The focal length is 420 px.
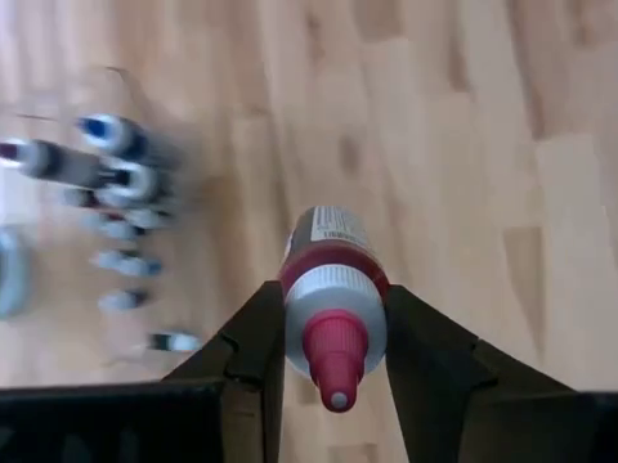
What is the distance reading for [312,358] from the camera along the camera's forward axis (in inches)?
3.54

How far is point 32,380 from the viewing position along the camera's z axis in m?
0.45

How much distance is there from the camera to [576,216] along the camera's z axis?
1.131ft

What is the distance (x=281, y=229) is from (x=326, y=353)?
1.026ft

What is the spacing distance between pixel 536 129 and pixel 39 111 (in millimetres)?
512

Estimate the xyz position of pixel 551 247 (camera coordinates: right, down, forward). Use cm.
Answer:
(20.3, 1.4, 34.7)

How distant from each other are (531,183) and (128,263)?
37.0 centimetres

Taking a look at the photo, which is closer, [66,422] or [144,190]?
[66,422]

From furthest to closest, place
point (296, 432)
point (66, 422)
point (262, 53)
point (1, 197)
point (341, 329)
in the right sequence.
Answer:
point (1, 197) > point (262, 53) > point (296, 432) > point (341, 329) > point (66, 422)

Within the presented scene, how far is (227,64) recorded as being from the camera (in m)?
0.42

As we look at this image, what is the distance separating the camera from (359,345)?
0.09 m

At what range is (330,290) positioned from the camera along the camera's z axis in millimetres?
97

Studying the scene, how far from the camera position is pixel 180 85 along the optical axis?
430mm

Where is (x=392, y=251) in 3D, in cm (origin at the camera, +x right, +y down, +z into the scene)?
(7.4, 1.8, 37.5)

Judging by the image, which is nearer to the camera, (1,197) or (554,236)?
(554,236)

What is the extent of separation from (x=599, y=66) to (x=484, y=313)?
229 millimetres

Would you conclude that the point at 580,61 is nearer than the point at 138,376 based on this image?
Yes

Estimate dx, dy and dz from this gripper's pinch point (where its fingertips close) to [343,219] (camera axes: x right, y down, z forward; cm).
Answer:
(0.2, -2.5, 4.2)

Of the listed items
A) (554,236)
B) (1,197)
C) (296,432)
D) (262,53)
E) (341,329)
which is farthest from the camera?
(1,197)

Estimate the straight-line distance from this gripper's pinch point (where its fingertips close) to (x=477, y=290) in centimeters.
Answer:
28.4

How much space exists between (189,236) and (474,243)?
0.881 ft

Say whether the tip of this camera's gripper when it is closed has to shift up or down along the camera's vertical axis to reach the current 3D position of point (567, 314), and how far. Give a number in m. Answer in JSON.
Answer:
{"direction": "down", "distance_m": 0.049}

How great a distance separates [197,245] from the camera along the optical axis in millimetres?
415

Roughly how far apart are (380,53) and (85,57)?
322mm

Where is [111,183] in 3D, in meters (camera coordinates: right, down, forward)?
(-0.183, -0.045, 0.385)

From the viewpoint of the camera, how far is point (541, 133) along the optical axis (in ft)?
1.16

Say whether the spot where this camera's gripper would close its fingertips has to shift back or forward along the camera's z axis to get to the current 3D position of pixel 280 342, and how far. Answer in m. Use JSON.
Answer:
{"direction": "back", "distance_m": 0.032}
